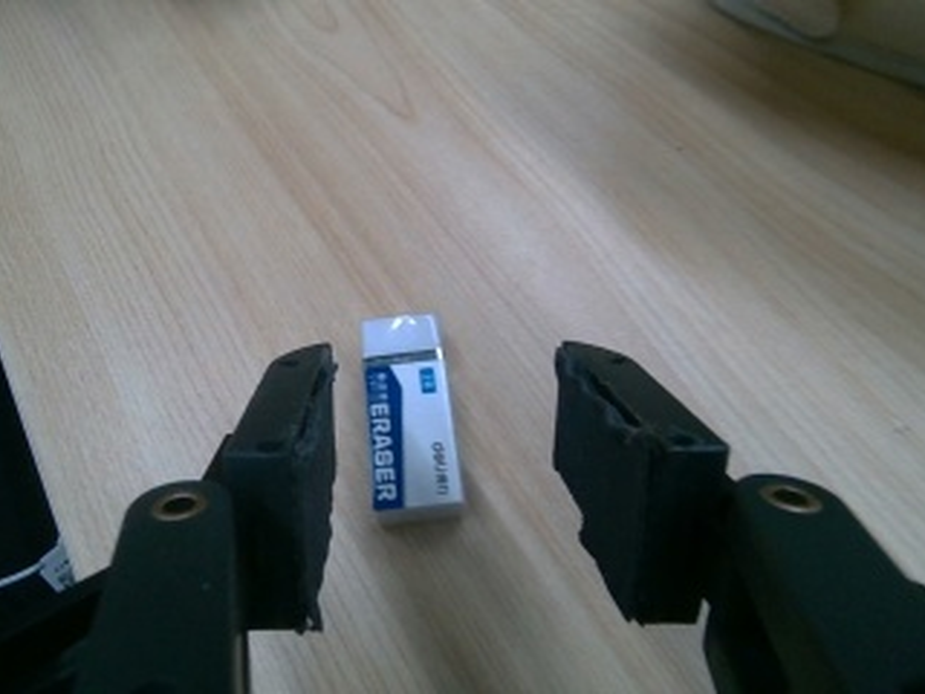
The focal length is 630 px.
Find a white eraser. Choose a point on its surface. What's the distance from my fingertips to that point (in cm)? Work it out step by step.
Where the fingertips would meet: pixel (444, 383), depth: about 11.2 cm
White eraser: pixel (409, 417), depth: about 12.4 cm
Forward = object depth - fingertip depth = 12.4 - 11.2 = 1.2 cm
Right of the fingertips: about -0.6 cm
Down from the fingertips: about 0.8 cm
Distance = sqrt(forward^2 + right^2 + down^2) = sqrt(1.2^2 + (-0.6)^2 + 0.8^2) = 1.6 cm
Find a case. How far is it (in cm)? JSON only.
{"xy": [894, 36], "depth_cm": 15.9}
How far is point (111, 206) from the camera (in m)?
0.17
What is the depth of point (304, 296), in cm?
15.3
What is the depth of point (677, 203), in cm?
15.9
